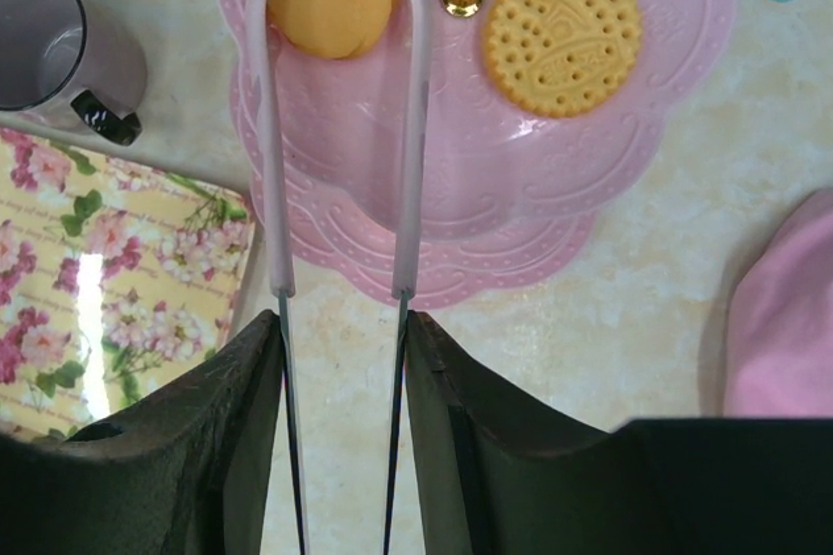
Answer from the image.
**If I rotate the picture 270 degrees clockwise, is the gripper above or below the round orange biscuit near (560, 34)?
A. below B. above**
A. below

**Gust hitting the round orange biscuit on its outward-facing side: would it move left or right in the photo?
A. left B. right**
A. left

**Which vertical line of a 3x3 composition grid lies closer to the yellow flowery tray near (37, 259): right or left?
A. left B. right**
A. left

